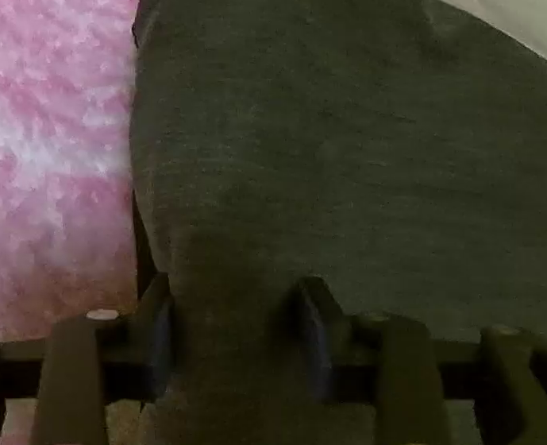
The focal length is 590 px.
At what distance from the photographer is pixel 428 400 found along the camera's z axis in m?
0.08

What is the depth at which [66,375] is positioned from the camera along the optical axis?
8.4 centimetres

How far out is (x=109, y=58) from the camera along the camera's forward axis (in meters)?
0.22

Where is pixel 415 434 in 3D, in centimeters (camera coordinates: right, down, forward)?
(1.8, 2.7, 7.0)

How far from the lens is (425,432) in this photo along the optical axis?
0.230 feet

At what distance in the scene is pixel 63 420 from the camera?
72mm

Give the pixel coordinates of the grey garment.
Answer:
(336,87)

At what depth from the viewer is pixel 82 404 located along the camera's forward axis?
76mm

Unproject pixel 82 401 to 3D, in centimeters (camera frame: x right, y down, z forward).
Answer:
(-2.6, 2.5, 7.7)

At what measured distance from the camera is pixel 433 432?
7.0 cm

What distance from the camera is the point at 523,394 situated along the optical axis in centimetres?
7.5
